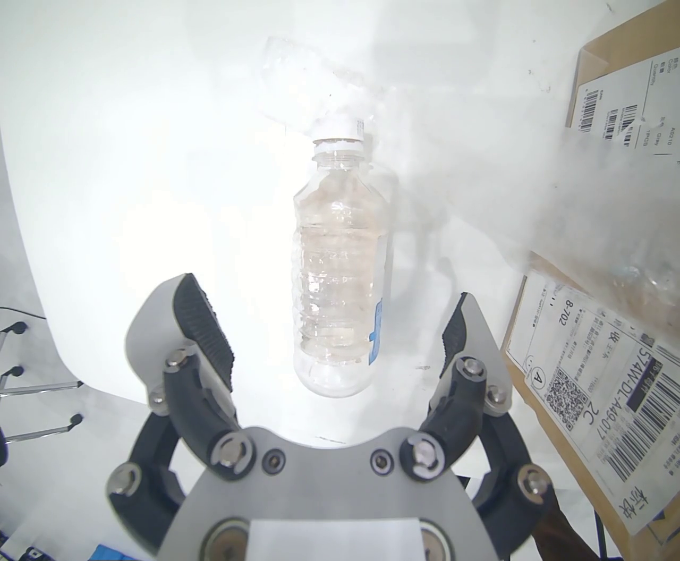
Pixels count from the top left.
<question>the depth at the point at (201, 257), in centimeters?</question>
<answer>The camera is 22.5cm from the point at (201, 257).</answer>
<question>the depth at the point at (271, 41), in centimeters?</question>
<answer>The camera is 15.8cm from the point at (271, 41).</answer>
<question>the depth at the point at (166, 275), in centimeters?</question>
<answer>The camera is 23.7cm from the point at (166, 275).</answer>
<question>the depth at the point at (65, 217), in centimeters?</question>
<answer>The camera is 22.7cm from the point at (65, 217).</answer>
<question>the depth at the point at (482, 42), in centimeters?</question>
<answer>The camera is 14.4cm from the point at (482, 42).</answer>
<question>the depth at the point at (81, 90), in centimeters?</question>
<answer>The camera is 18.1cm from the point at (81, 90).</answer>
